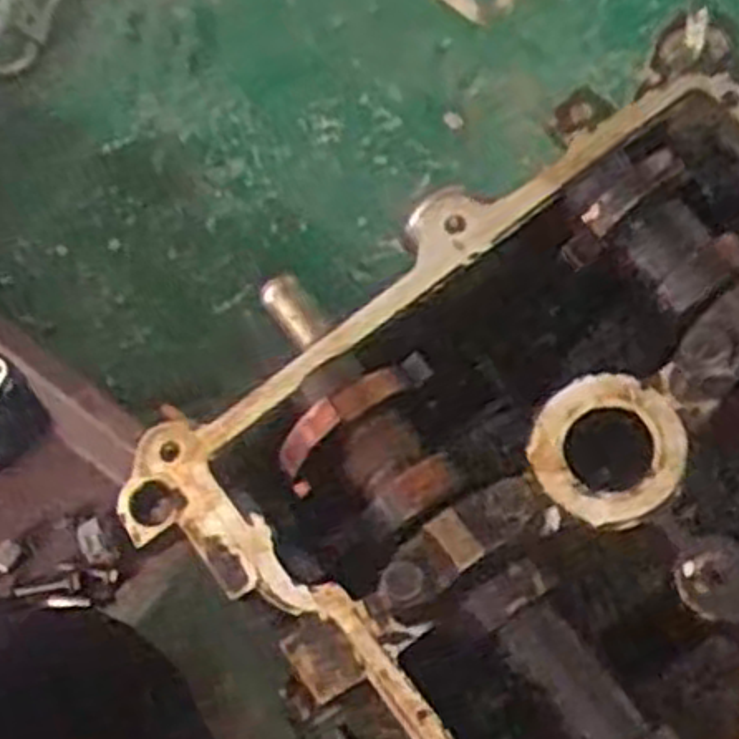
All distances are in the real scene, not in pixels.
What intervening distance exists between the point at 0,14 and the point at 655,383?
798mm

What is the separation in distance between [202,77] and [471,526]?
0.787 meters

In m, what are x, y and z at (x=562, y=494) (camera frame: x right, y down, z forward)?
(0.051, 0.033, 0.300)

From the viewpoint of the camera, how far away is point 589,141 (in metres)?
0.334

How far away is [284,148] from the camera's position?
3.216 feet

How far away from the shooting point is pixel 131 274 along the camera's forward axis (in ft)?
3.066

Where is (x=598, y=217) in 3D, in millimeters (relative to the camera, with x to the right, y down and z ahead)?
(60, -39, 305)

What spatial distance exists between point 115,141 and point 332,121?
0.597ft

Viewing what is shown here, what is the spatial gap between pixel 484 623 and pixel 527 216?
120 mm

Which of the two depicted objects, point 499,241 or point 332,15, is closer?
point 499,241

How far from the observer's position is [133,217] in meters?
0.941

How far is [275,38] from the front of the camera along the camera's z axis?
3.372ft

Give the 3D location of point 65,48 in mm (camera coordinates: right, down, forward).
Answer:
(-254, -266, 978)

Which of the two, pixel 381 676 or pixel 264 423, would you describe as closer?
pixel 381 676

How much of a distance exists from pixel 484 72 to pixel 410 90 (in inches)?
2.68

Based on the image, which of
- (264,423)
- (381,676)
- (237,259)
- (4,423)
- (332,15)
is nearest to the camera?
(381,676)

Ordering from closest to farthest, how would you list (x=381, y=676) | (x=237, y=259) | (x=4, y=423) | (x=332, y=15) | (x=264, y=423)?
(x=381, y=676)
(x=264, y=423)
(x=4, y=423)
(x=237, y=259)
(x=332, y=15)

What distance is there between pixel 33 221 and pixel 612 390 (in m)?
0.716

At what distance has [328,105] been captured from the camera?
98.9cm

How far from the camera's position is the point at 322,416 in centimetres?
29.2

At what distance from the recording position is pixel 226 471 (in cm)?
32.2

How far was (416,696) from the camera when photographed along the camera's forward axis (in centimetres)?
28.9
